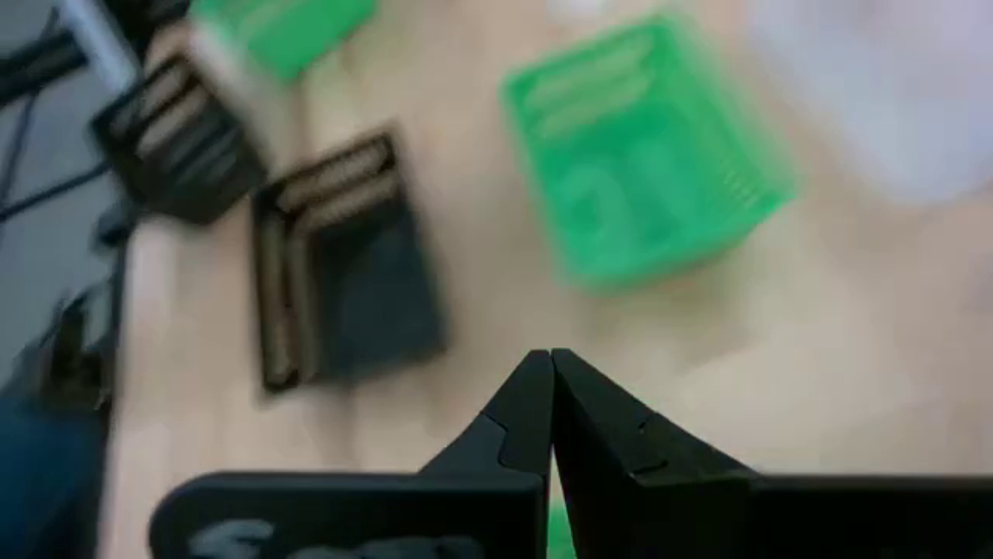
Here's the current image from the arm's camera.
> how far is the black basket at pixel x=202, y=171 away from the gripper tips
Options: 0.168m | 0.246m | 0.527m | 0.360m
0.360m
> how far is the green basket at pixel x=660, y=170 away from the gripper tips
Options: 0.153m | 0.101m | 0.351m | 0.232m
0.232m
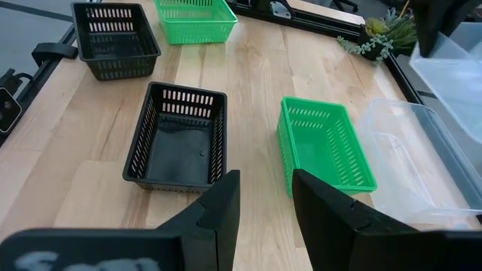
> how far is the bright green basket at pixel x=198, y=21 away from the gripper tips
Options: 0.731m | 0.424m | 0.246m | 0.143m
0.424m
